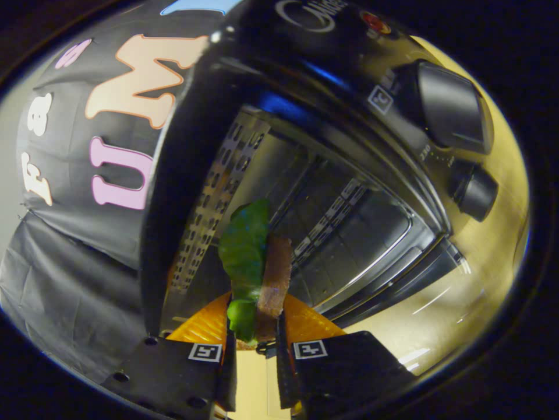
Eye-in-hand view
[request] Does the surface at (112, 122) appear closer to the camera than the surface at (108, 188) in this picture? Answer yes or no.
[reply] yes
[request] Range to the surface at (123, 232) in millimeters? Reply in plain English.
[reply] The camera is 598 mm from the surface at (123, 232).
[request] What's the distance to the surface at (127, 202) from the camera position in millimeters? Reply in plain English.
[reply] Looks like 535 mm.
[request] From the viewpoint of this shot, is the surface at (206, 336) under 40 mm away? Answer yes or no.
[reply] no
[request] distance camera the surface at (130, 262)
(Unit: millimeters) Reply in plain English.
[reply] 678 mm.
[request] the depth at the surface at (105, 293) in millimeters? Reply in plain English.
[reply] That's 532 mm.
